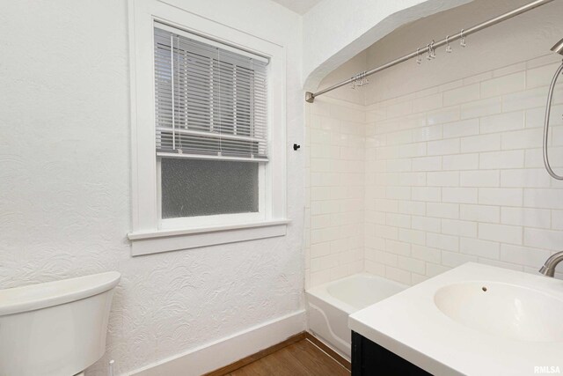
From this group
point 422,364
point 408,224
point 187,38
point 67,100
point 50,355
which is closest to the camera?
point 422,364

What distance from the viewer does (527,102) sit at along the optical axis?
1.50 meters

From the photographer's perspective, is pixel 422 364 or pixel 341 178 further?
pixel 341 178

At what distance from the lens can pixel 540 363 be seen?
58 cm

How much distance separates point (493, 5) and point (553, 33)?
405 millimetres

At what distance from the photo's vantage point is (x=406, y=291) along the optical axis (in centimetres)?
94

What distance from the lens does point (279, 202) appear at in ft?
6.06

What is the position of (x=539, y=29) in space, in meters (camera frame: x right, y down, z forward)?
(1.49, -0.91, 1.46)

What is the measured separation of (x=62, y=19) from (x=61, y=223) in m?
0.93

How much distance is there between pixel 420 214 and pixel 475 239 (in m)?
0.39

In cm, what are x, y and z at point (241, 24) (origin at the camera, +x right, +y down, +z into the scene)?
(-26, -105, 163)

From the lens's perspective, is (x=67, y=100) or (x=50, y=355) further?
(x=67, y=100)

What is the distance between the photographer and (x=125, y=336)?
133 centimetres

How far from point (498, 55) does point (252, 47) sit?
5.16 feet

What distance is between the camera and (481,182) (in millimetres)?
1689

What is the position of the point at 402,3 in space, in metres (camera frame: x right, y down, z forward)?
(0.61, -0.92, 1.27)

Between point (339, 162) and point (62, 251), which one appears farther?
point (339, 162)

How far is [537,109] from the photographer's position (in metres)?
1.47

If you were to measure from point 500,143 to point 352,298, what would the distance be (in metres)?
1.61

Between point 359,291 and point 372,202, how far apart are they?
2.65 ft

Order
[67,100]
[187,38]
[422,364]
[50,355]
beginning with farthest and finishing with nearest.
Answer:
[187,38], [67,100], [50,355], [422,364]

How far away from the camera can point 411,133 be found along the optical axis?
206cm

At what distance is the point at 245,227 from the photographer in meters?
1.68
